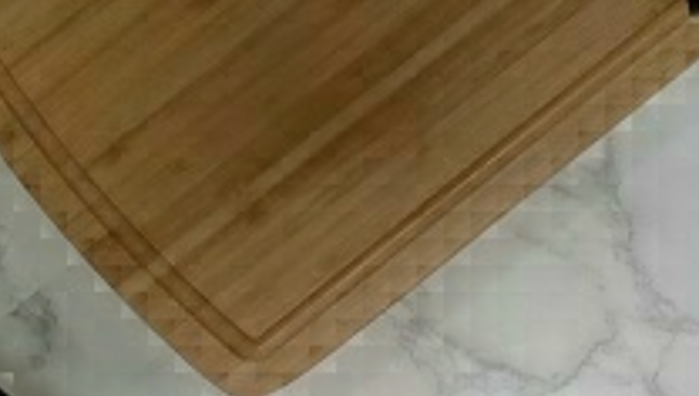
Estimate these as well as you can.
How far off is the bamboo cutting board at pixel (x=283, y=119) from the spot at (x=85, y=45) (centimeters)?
9.5 cm or so.
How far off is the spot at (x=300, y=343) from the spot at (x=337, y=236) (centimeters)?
4.8 cm or so.
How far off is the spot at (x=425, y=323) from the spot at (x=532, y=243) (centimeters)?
5.8 cm or so.
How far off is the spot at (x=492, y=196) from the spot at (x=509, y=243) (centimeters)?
2.3 cm or so.
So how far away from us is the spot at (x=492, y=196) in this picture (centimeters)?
Estimated at 44.3 cm.
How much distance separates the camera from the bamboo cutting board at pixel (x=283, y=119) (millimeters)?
Around 449 mm.
